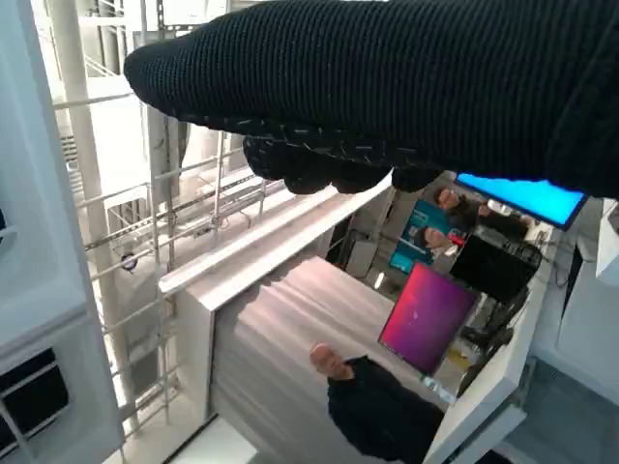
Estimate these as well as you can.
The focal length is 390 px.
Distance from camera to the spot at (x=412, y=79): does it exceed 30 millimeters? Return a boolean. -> true
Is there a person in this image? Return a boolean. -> true
